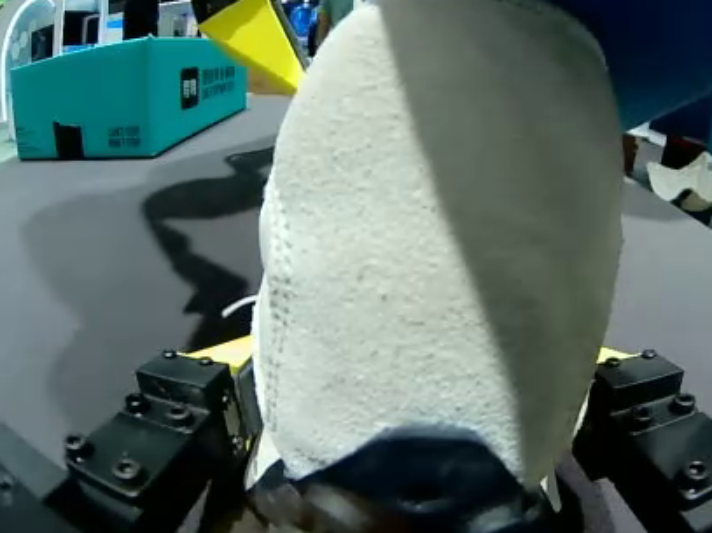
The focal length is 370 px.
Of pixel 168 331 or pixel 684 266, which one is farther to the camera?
pixel 684 266

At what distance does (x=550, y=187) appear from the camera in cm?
4.2

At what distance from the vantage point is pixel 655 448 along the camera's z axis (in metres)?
0.045

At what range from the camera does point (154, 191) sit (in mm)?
298

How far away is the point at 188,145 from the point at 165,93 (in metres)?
0.078

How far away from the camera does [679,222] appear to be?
267 mm

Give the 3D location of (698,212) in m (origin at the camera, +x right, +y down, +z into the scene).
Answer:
(1.866, -0.215, 1.374)

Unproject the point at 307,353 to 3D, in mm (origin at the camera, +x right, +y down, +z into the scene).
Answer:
(-8, 13, 54)

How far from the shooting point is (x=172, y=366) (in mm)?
76

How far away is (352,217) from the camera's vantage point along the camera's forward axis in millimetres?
49

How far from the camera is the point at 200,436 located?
0.209ft

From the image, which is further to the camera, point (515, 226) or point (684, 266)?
point (684, 266)

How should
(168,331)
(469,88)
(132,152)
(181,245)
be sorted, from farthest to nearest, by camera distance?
(132,152)
(181,245)
(168,331)
(469,88)

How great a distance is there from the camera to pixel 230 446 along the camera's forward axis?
7.6cm

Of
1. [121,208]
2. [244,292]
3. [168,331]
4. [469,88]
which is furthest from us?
[121,208]

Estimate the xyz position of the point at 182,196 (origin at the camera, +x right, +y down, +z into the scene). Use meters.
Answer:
(-0.151, -0.053, 0.291)

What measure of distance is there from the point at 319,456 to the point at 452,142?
0.052 metres

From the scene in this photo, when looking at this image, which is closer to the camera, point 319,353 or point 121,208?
point 319,353

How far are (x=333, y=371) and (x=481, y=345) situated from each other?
21 millimetres

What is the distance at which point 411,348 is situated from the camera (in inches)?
1.89

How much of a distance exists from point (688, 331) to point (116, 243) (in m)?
0.358

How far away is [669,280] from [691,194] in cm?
200.4

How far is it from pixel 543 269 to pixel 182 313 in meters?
0.168
